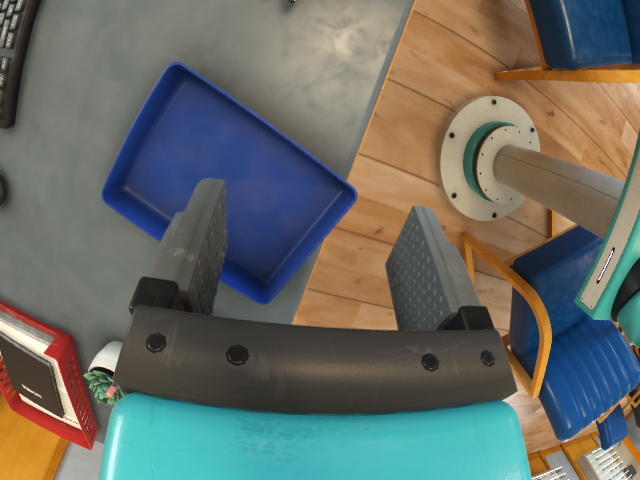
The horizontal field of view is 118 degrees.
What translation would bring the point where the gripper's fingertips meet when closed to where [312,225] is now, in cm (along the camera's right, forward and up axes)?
(-0.6, 22.3, 1.1)

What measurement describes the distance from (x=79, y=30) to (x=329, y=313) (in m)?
1.35

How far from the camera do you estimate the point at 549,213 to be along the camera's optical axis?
1.29 meters

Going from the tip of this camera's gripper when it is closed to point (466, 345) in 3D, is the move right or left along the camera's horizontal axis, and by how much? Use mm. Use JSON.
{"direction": "right", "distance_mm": 39}

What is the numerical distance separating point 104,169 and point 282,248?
0.24 m

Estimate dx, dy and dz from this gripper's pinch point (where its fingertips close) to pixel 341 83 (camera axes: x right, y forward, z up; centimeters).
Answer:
(2.5, 16.6, 15.8)

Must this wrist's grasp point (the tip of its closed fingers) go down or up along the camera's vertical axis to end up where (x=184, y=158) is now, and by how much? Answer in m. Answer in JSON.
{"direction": "up", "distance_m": 0.083}

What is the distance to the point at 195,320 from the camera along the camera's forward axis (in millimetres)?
63

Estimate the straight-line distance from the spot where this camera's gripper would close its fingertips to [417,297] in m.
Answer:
0.05

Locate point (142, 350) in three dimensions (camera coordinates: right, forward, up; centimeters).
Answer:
(-3.7, 5.5, -2.3)

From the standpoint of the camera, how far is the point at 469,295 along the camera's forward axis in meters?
0.09

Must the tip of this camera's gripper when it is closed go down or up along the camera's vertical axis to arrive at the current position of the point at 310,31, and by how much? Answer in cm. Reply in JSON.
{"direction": "up", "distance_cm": 20.9}

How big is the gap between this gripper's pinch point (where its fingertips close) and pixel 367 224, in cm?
112.6

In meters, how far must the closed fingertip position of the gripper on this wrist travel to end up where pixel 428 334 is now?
0.07

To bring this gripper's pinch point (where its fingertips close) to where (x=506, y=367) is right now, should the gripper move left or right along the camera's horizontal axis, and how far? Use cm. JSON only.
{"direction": "right", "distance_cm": 5.1}

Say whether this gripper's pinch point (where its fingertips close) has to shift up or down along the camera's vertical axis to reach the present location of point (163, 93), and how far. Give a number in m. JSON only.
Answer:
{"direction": "up", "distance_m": 0.142}

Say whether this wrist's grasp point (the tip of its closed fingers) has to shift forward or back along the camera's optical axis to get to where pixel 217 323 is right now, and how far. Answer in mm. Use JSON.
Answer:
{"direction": "back", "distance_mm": 68}

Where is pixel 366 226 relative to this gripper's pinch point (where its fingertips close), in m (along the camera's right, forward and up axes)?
(0.189, 1.111, 0.049)

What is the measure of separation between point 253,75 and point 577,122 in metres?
1.65

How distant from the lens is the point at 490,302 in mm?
1491
